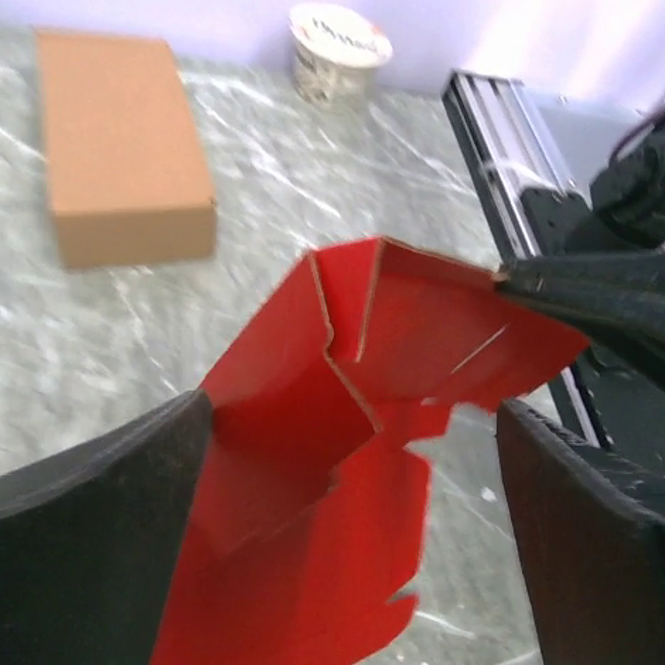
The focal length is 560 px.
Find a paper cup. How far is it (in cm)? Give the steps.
Position in the image: (341, 50)
Endpoints: (295, 56), (391, 56)
Span in pixels = 391 - 295 = 96 px
Physical span ≈ 8.6 cm
Distance from the camera = focal length × physical span / span in pixels = 560 × 8.6 / 96 = 50.2 cm
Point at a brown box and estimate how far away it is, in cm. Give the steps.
Position in the image: (130, 190)
Endpoints: (46, 152), (197, 137)
Span in pixels = √((197 - 46)² + (152 - 137)²) = 152 px
Physical span ≈ 9.1 cm
Distance from the camera = focal length × physical span / span in pixels = 560 × 9.1 / 152 = 33.5 cm
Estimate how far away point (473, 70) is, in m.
0.621
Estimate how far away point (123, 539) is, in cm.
9.9
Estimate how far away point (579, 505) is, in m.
0.089
